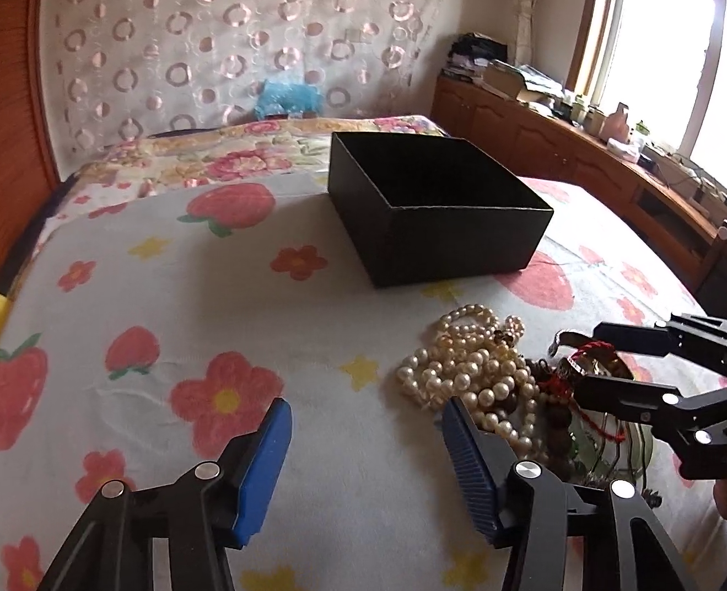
**Question:** What is the depth value of the surface at (x=118, y=139)? Round it.
**Answer:** About 145 centimeters.

**Question:** Report the depth value at the surface at (x=426, y=295). Round it.
**Answer:** About 21 centimeters.

**Question:** Determine whether the surface at (x=453, y=386) is positioned farther from the camera than the surface at (x=221, y=259). (Y/N)
**Answer:** N.

